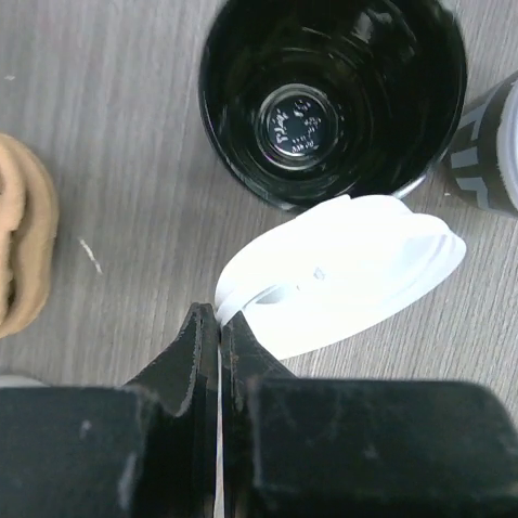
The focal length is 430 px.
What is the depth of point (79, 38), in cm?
24.1
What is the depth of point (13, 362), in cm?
27.0
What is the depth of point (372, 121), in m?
0.20
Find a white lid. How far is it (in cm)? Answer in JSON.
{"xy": [346, 272], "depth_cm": 14.9}
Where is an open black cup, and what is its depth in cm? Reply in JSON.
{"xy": [334, 98], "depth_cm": 22.0}
